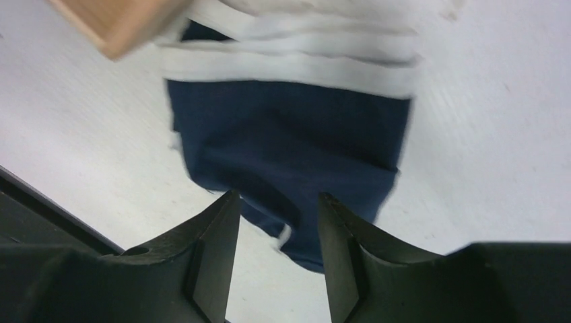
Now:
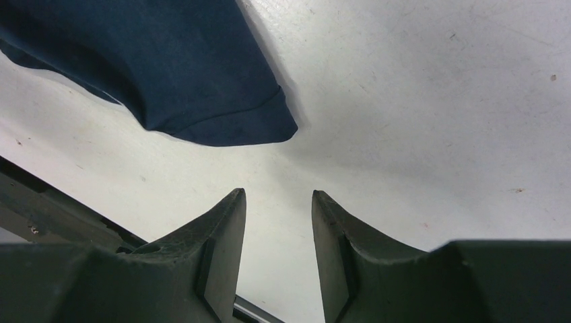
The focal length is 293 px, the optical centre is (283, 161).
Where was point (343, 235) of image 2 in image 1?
on the gripper
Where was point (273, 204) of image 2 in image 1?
out of view
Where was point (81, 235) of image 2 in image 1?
out of view
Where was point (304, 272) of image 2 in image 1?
out of view
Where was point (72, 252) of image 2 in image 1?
on the gripper
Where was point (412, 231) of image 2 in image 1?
out of view
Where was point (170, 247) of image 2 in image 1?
on the gripper
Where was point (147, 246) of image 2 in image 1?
on the gripper
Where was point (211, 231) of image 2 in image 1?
on the gripper
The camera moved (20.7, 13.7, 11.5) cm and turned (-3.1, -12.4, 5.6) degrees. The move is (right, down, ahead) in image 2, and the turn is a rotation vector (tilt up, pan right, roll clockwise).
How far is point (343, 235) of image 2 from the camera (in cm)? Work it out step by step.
Same point in image 1: it moves with the camera, so can't triangulate
Depth by eye ≈ 8.5 cm
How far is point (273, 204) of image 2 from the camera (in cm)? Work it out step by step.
Same point in image 1: out of view, so can't triangulate
Depth by eye ≈ 20.7 cm
